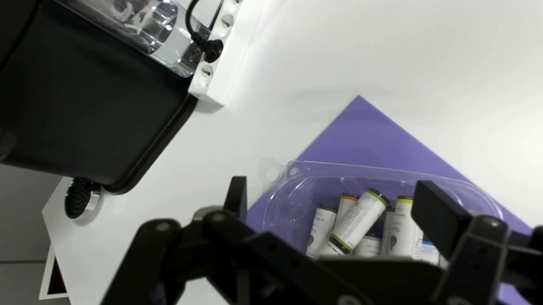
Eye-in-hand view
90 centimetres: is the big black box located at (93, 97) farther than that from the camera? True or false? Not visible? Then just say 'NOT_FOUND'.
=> false
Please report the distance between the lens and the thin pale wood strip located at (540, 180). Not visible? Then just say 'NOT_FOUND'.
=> NOT_FOUND
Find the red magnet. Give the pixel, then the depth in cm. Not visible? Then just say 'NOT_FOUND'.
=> NOT_FOUND
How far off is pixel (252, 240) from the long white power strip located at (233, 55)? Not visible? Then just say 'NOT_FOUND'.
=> 41.2 centimetres
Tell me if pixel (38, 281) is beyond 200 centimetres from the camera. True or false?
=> false
